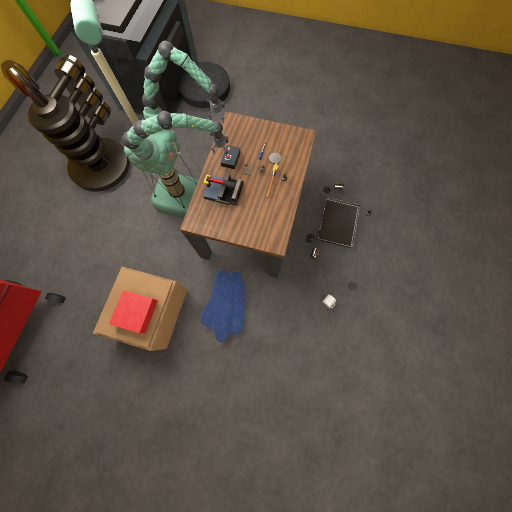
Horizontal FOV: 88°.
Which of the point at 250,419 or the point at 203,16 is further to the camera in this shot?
the point at 203,16

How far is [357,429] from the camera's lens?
7.616 feet

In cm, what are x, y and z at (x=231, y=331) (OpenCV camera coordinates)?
(-23.4, 72.0, 251.0)

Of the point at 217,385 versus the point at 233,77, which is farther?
the point at 233,77

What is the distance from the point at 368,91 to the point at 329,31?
1.196 meters

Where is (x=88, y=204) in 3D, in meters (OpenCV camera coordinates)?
(-1.905, -0.586, 2.993)

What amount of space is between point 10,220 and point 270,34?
413.9cm

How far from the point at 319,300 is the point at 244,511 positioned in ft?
6.133

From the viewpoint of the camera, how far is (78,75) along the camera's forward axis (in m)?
2.415

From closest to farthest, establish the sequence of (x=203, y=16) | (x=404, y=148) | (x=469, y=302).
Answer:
(x=469, y=302) → (x=404, y=148) → (x=203, y=16)

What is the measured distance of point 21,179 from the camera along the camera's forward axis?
10.156 ft

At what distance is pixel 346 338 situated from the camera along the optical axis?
8.355ft

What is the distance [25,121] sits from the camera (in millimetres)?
3346

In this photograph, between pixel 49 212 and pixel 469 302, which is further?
pixel 49 212

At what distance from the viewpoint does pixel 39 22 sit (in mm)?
3318

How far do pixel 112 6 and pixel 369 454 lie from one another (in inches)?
183.52

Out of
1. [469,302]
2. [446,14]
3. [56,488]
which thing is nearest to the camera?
[56,488]

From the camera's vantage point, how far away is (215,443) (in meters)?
2.298

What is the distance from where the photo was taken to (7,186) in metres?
3.069

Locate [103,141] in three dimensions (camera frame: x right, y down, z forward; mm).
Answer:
(-1790, -1344, 3089)

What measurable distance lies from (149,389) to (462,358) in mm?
2946

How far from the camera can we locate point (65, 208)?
9.776 feet

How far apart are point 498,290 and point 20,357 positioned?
15.615ft
